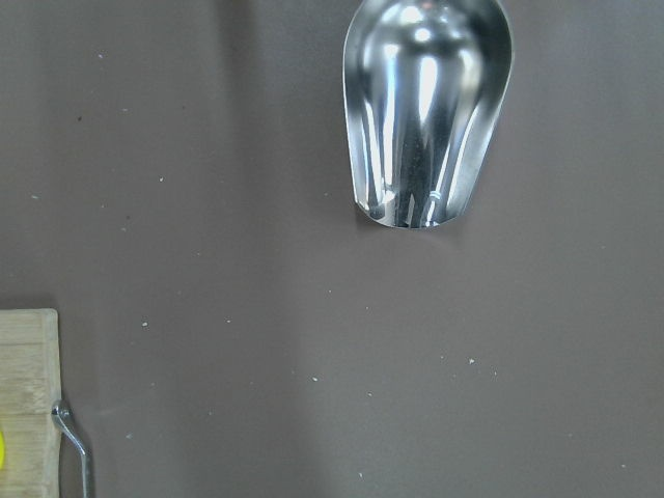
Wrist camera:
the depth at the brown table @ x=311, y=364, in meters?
Looks like 0.317 meters.

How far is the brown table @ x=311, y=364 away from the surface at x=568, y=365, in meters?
approx 0.168 meters

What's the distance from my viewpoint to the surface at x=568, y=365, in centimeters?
Roughly 31.5 centimeters from the viewpoint.

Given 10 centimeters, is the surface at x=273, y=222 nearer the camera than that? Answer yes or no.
no

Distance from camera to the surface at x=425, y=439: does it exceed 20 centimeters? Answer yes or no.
yes

